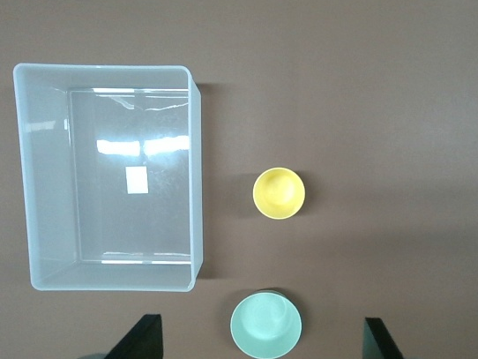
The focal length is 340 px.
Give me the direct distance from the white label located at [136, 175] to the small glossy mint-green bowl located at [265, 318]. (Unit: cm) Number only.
34.0
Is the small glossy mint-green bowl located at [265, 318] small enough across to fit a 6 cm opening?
no
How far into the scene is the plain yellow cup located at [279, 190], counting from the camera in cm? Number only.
58.7
